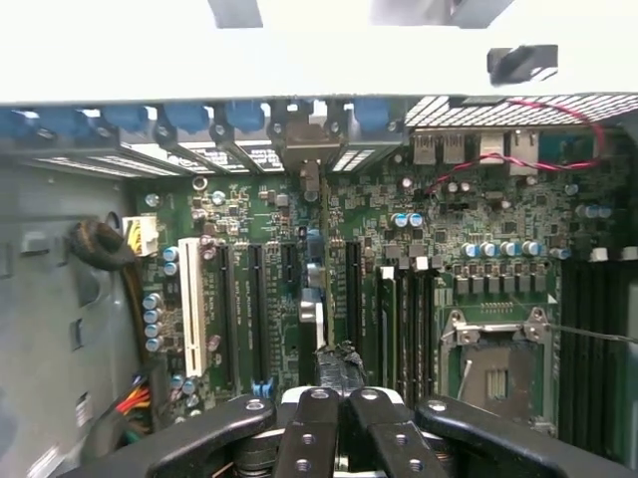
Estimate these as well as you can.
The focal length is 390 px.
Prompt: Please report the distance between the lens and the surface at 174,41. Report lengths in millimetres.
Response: 96mm

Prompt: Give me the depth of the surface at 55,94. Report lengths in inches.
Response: 3.8in

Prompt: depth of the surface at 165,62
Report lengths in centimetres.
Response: 9.7cm

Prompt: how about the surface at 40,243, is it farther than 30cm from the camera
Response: No

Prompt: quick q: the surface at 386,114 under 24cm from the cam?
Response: Yes

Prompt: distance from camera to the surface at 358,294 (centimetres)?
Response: 25.1cm

